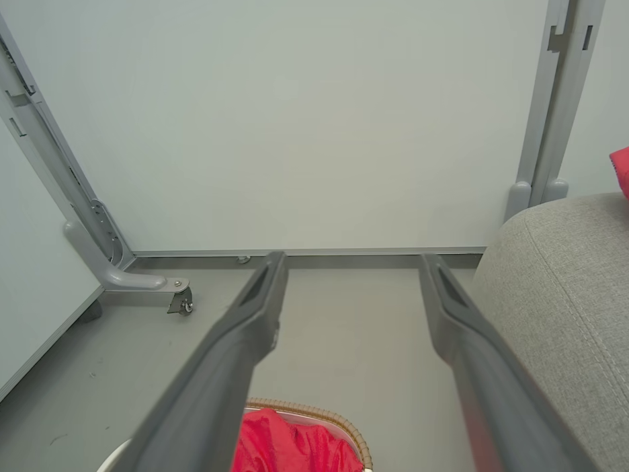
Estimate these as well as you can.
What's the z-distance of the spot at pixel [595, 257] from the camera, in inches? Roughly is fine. Roughly 11 inches from the viewpoint.
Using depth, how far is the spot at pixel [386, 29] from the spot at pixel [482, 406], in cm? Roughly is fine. The distance is about 64 centimeters.
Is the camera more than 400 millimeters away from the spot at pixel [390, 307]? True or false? true
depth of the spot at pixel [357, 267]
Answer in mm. I'd say 895 millimeters.
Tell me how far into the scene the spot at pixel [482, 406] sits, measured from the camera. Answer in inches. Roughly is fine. Roughly 2 inches.
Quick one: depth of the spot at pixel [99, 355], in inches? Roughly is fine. Estimated at 31 inches.
